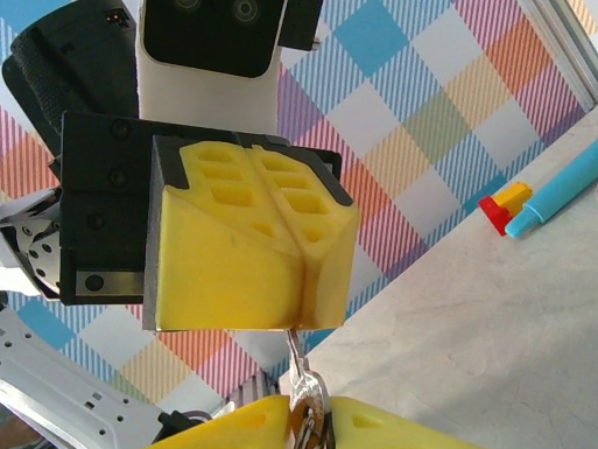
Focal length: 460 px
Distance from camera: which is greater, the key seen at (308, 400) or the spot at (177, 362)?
The spot at (177, 362)

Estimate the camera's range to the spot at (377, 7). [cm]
~69.8 cm

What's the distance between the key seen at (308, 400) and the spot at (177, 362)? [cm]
~71.6 cm

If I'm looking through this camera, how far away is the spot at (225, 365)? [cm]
~75.8 cm

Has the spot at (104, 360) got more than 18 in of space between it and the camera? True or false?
True

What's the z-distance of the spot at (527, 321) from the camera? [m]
~0.428 m

